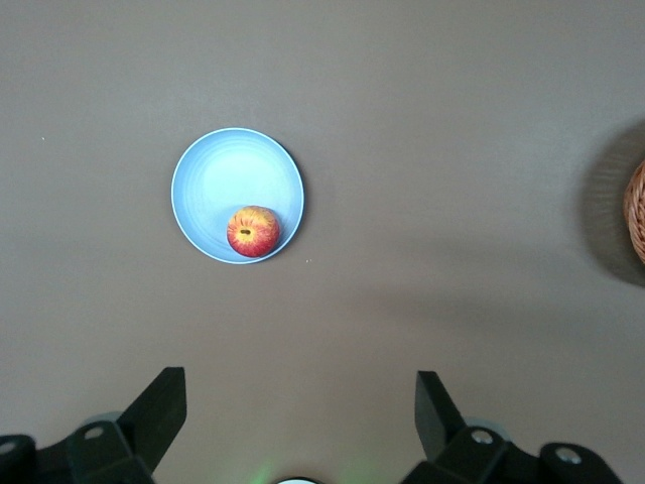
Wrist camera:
Give me the range from the camera to the surface at (379,59).
0.551 meters.
Calculate the distance from the surface at (198,183) to the surface at (290,258).
0.181 meters.
Measure the surface at (379,59) to the surface at (431,291), straight line.
0.350 meters.
How far is it from the surface at (104,447) over to the surface at (283,335)?
0.544 meters.
Checking: how far is the surface at (354,55) from my camera right now?
0.552 meters.
Which is further off, the surface at (283,335) or the surface at (104,447)?
The surface at (283,335).
distance camera the surface at (431,291)
0.604 meters.
How far off is the surface at (290,258) from whoever took this picture?
0.611 meters.
